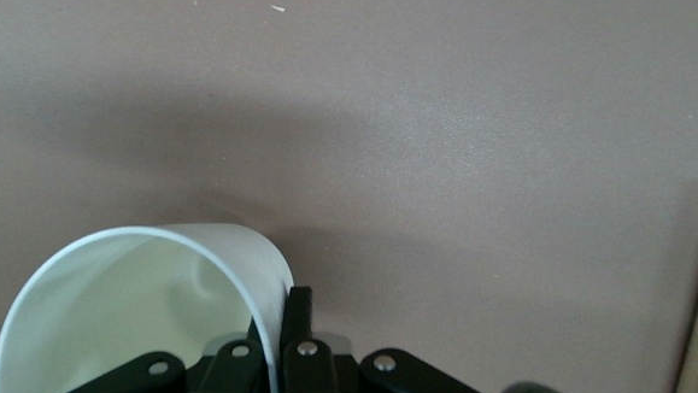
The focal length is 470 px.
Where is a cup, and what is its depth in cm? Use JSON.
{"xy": [128, 292], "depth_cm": 16.9}
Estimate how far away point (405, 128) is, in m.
0.22
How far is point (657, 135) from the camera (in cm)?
21.8
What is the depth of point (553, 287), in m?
0.22
